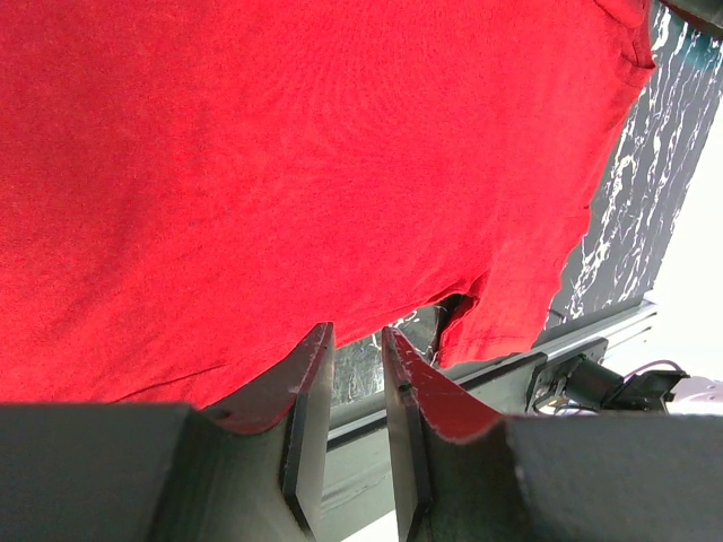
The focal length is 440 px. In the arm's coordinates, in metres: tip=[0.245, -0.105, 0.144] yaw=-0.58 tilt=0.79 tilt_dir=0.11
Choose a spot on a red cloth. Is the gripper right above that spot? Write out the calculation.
Red cloth: pixel (234, 174)
Spot straight below the gripper: (213, 234)
Offset right in the picture ≈ 0.016 m
Offset up in the picture ≈ 0.033 m
Picture right, in the arm's axes = (cos(yaw), sin(yaw)) = (cos(-0.58), sin(-0.58)) = (0.836, -0.548)
Picture up, in the arm's axes = (-sin(yaw), cos(yaw)) = (0.548, 0.836)
Move = offset right * picture right + offset up * picture up = 0.016 * (0.836, -0.548) + 0.033 * (0.548, 0.836) = (0.031, 0.019) m
Target = tip + move = (0.245, -0.105) + (0.031, 0.019) = (0.276, -0.086) m
Length of the move = sqrt(0.031^2 + 0.019^2) = 0.036 m
Lined up (within 0.02 m)? 0.036 >= 0.02, so no
